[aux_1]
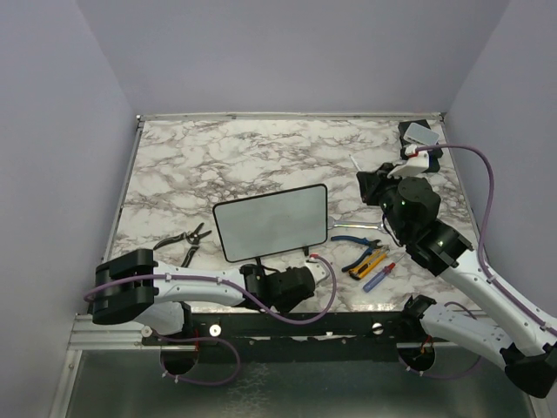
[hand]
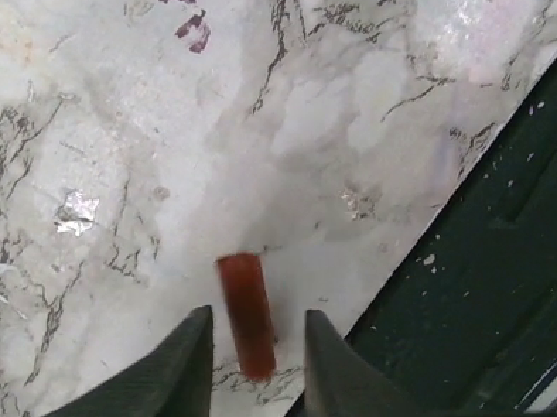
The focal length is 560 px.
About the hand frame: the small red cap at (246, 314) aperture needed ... 13 mm
